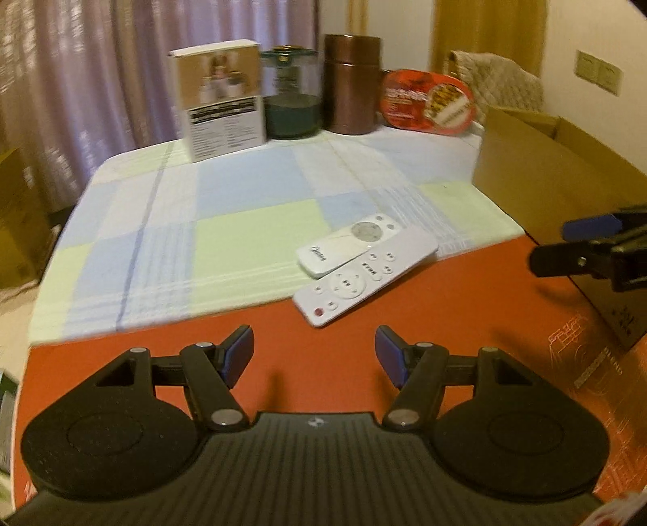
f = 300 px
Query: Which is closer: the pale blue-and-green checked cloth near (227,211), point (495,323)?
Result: Point (495,323).
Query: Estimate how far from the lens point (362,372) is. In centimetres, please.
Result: 20.6 centimeters.
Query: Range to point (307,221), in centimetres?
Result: 33.5 centimeters.
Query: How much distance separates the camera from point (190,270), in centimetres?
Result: 27.7 centimeters.
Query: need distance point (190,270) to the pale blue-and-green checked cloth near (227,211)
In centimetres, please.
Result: 10.1 centimeters.
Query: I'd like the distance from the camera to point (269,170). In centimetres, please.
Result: 42.1 centimeters.
